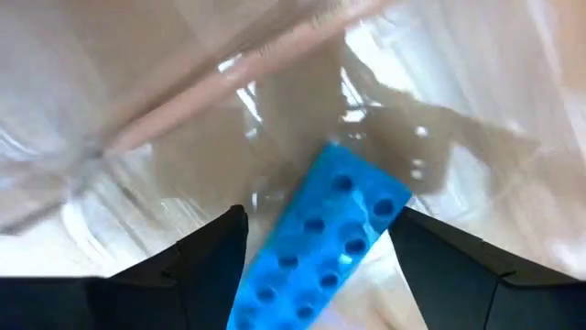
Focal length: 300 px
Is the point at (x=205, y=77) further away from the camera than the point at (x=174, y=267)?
yep
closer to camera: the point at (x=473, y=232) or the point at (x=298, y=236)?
point at (x=298, y=236)
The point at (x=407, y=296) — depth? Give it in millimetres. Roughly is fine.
130
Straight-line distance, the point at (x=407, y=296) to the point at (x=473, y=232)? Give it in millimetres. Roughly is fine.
39
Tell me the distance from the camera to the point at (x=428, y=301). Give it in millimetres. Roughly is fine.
81
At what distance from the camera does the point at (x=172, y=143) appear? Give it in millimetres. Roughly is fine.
104
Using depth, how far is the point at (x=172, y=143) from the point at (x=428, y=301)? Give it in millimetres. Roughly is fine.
95
